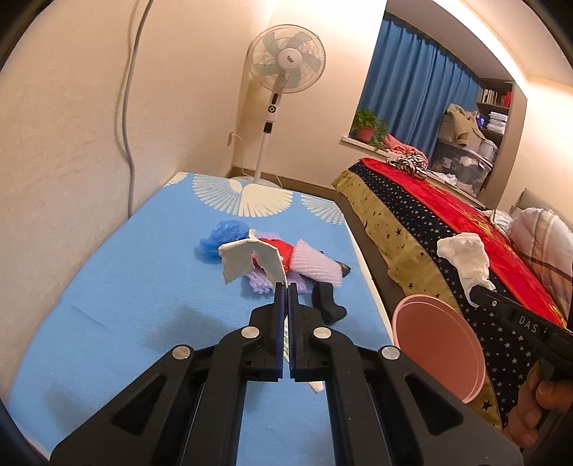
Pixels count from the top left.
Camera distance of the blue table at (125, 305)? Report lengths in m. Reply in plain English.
Close to 0.21 m.
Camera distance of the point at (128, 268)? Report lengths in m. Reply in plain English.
Close to 0.25 m.
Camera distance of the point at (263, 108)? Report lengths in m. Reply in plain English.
Close to 1.36 m.
